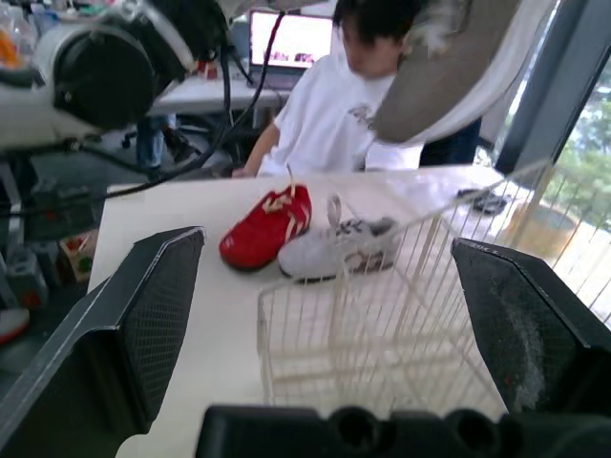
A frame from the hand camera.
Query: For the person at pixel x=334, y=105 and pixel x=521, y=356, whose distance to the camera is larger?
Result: Looking at the person at pixel x=334, y=105 and pixel x=521, y=356, the one further back is the person at pixel x=334, y=105.
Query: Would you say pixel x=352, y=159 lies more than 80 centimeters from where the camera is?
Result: Yes
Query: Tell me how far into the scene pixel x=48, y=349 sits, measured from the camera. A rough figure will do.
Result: From the lens, pixel x=48, y=349 is about 6 centimeters away.
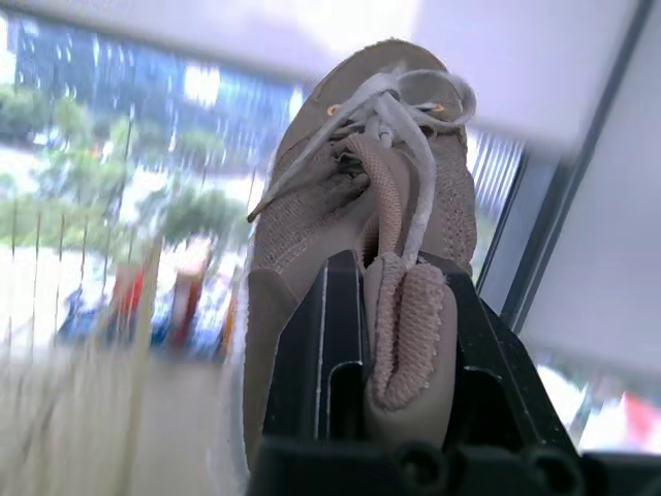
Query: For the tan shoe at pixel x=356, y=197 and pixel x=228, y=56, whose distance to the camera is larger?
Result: Looking at the tan shoe at pixel x=356, y=197 and pixel x=228, y=56, the one further back is pixel x=228, y=56.
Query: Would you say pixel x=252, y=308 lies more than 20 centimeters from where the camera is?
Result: No
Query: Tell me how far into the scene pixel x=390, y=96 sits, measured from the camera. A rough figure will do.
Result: From the lens, pixel x=390, y=96 is about 13 centimeters away.
